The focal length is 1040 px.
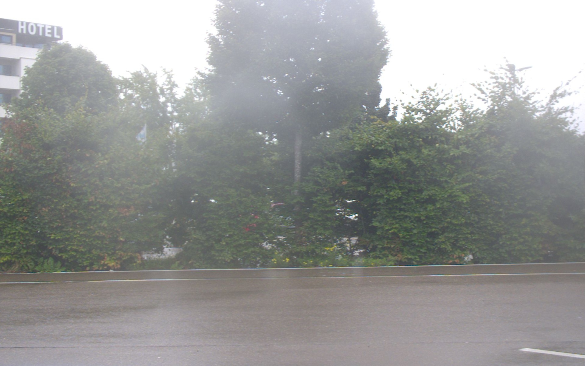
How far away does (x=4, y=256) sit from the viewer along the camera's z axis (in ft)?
57.3

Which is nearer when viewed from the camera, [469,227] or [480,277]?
[480,277]

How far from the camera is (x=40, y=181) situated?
17497 millimetres

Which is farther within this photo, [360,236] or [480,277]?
[360,236]

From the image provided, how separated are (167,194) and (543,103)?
22.5 feet

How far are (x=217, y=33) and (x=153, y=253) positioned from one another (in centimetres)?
402

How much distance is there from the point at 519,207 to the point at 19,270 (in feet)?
27.5

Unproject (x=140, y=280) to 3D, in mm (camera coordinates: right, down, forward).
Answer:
(-2216, 1486, 15392)

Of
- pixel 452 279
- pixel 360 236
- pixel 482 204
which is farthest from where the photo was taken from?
pixel 360 236

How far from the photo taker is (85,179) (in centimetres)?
1749

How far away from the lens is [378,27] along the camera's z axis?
57.4 ft

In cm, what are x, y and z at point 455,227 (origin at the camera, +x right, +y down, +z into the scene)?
(275, 80, 1736)

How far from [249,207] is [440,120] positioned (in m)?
3.57

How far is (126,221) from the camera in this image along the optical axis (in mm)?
17454

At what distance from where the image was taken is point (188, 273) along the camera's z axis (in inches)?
673

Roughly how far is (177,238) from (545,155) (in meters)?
6.56

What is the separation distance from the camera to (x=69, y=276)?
57.6ft

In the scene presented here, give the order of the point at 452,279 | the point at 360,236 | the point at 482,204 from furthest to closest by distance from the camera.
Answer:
the point at 360,236 > the point at 482,204 > the point at 452,279

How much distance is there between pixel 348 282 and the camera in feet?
48.1

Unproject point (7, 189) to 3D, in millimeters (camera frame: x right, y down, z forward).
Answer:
(-4750, 172, 17512)

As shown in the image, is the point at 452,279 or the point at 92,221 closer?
the point at 452,279

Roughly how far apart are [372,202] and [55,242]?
213 inches

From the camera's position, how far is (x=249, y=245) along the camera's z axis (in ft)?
57.4
